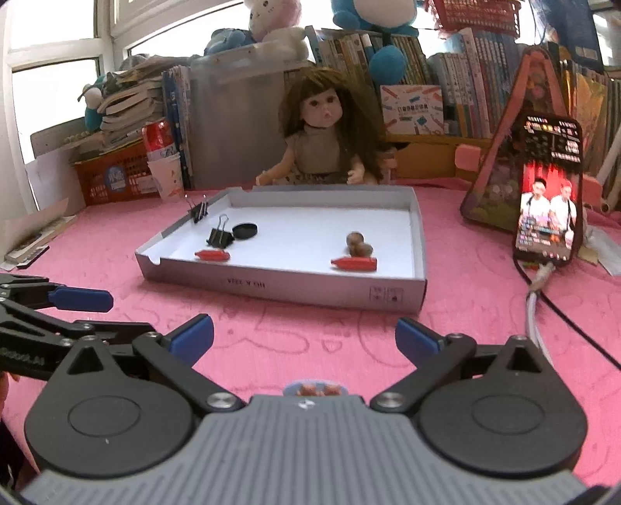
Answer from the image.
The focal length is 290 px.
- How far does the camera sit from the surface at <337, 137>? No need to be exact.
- From the viewpoint of this photo, the surface at <337, 137> is 18 inches away.
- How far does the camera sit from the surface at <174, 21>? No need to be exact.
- From the viewpoint of this photo, the surface at <174, 21> is 24 inches away.
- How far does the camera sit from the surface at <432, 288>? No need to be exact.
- From the viewpoint of this photo, the surface at <432, 288> is 10 inches away.
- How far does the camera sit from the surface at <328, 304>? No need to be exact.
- From the viewpoint of this photo, the surface at <328, 304> is 9 inches away.
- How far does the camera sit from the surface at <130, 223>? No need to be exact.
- From the viewpoint of this photo, the surface at <130, 223> is 19 inches away.
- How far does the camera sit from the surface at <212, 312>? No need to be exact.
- From the viewpoint of this photo, the surface at <212, 312> is 10 inches away.
